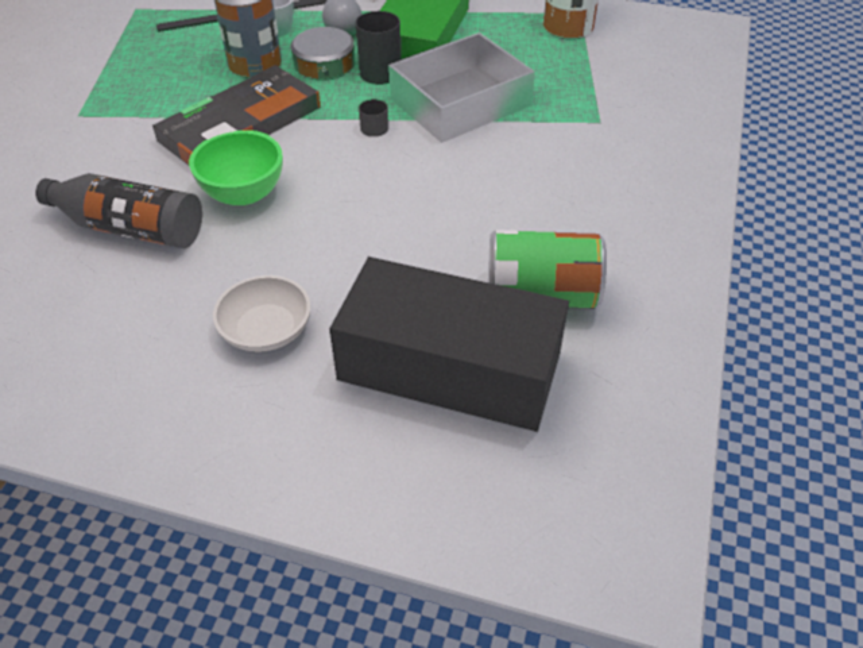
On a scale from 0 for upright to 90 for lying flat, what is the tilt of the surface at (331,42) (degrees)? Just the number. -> 90
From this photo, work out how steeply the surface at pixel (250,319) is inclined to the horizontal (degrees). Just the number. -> 1
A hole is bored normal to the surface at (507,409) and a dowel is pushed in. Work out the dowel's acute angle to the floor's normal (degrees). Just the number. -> 90
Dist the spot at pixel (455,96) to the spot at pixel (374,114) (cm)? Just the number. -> 11.4
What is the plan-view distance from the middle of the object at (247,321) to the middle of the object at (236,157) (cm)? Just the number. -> 21.2
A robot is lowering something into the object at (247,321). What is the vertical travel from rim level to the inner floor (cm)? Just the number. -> 2.3
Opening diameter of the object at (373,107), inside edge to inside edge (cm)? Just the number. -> 3.5
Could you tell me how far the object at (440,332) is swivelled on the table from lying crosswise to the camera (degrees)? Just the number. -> 18
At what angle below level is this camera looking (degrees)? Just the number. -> 48
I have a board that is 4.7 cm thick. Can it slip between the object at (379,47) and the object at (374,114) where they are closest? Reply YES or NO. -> YES.
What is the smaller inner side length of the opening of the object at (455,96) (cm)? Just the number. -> 10.9
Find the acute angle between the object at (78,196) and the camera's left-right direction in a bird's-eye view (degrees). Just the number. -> 17
